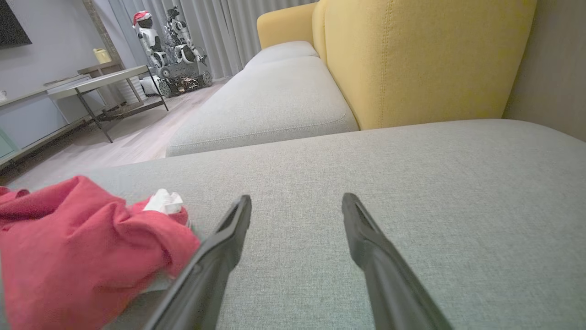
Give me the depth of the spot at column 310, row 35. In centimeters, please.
244.5 centimeters
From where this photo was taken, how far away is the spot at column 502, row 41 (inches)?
16.0 inches
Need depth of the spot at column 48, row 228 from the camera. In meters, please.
0.155 meters
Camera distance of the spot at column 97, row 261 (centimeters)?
15.6 centimeters
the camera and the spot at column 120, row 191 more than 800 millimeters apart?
No
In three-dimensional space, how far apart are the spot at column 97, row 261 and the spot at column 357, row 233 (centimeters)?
18.2 centimeters
